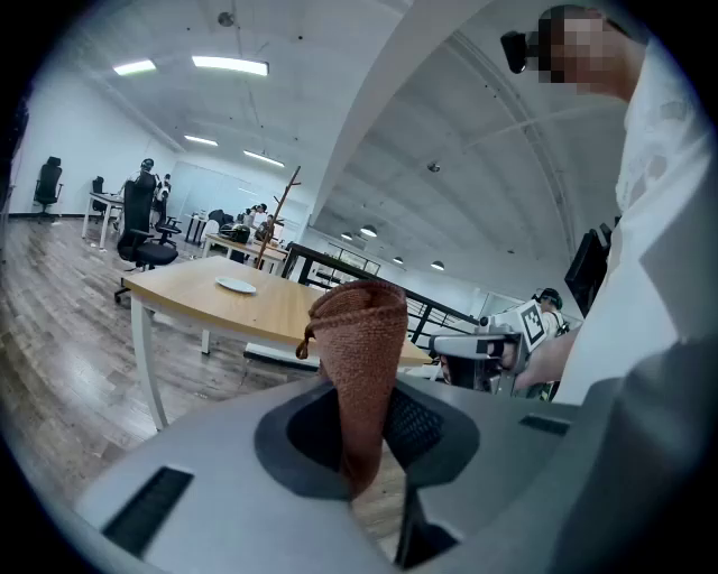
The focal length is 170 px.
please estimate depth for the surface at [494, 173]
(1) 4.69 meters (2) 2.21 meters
(2) 2.21 meters
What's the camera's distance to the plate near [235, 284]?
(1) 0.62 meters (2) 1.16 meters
(1) 0.62 meters
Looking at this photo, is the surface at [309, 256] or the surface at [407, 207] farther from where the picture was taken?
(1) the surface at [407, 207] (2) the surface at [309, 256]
(1) the surface at [407, 207]
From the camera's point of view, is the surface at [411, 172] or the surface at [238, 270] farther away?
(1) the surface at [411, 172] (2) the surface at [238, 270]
(1) the surface at [411, 172]
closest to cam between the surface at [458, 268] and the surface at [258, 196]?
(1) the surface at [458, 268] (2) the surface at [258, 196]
(2) the surface at [258, 196]
